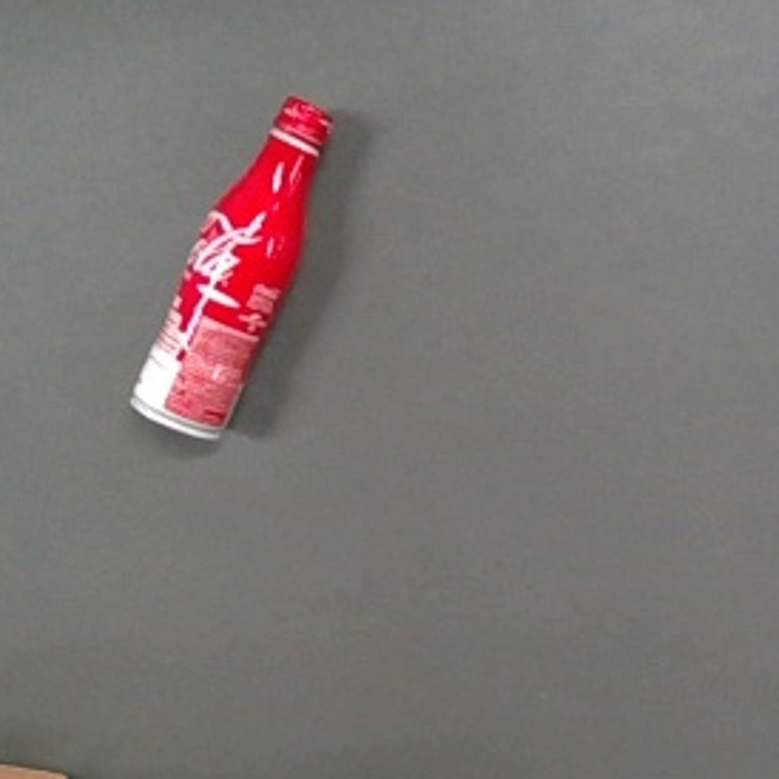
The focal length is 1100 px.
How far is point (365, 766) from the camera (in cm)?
68.6
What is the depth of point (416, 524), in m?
0.656
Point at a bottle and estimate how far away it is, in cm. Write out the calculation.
Location: (248, 251)
Edges: (174, 427), (308, 104)
Span in the image = √((308 − 174)² + (427 − 104)²) = 350 px
Real span ≈ 18.7 cm
Distance from the camera = focal length × real span ÷ span in the image = 1100 × 18.7 ÷ 350 = 58.8 cm
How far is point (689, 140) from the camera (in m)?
0.615
